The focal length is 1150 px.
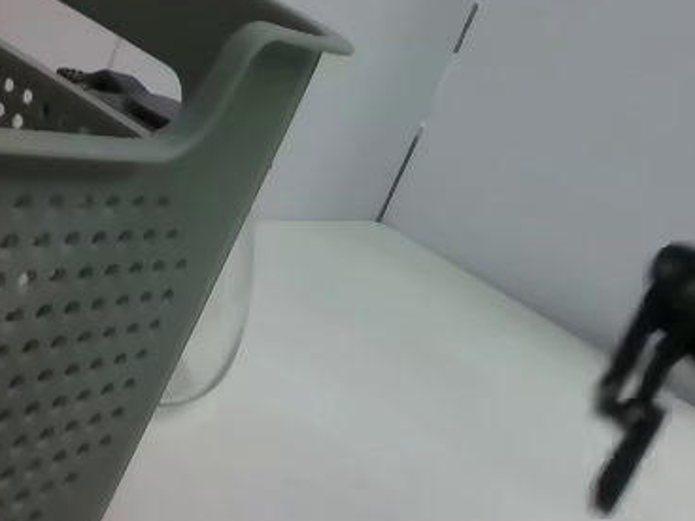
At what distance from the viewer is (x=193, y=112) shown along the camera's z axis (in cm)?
29.5

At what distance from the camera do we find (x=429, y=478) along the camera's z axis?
57.0 cm

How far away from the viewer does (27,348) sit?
297mm

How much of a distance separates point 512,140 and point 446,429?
1.271 feet

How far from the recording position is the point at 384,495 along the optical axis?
536 millimetres

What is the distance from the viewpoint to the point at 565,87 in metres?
0.939

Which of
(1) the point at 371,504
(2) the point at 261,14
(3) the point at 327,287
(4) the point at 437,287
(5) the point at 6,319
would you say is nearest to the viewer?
(5) the point at 6,319

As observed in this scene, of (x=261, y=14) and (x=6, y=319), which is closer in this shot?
(x=6, y=319)

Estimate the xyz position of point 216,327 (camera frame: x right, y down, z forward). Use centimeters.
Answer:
(-6.3, 3.2, 55.3)

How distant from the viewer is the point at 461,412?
26.50 inches

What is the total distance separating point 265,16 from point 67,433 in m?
0.149

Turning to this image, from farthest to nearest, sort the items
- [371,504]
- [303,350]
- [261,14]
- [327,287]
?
[327,287]
[303,350]
[371,504]
[261,14]

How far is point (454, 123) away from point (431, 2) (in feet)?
0.393

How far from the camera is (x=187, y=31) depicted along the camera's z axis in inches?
15.77

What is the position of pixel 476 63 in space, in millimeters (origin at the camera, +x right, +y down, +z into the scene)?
(110, -168, 974)

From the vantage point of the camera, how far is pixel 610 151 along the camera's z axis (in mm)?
925

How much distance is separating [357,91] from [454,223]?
6.61 inches

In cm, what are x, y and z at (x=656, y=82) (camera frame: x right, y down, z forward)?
(24.5, -14.2, 90.5)

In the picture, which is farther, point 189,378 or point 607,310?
point 607,310

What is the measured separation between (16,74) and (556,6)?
0.597 meters

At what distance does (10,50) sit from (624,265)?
603 mm

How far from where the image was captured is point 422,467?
0.581m

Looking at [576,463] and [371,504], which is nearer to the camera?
[371,504]
